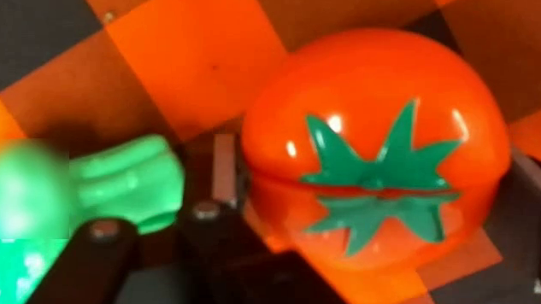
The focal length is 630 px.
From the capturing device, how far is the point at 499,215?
6.07 inches

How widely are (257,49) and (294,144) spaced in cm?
3.9

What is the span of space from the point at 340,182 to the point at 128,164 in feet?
0.194

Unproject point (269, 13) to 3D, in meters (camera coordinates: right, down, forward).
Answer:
(0.000, -0.037, 0.166)

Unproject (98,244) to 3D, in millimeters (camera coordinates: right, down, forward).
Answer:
(-30, 16, 111)

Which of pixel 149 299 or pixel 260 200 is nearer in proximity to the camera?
pixel 149 299

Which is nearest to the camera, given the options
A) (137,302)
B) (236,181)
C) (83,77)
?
(137,302)

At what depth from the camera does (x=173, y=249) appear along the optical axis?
0.121m

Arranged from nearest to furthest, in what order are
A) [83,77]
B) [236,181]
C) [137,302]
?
1. [137,302]
2. [236,181]
3. [83,77]

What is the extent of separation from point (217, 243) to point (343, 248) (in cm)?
4.4

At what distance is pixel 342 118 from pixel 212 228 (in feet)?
0.133

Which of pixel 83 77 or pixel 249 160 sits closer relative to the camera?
pixel 249 160

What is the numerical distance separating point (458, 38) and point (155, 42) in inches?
3.23

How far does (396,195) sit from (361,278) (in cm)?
6.6

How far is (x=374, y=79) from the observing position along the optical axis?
13.9cm

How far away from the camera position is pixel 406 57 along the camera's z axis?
0.140m

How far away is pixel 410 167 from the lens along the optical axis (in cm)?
14.3

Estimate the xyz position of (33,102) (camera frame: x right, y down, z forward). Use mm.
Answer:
(-70, -14, 181)

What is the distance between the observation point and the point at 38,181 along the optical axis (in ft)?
0.497

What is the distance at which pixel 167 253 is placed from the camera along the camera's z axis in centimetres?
12.0

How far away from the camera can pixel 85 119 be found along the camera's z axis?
183mm

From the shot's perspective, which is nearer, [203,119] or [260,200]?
[260,200]

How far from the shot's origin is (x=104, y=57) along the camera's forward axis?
174 millimetres
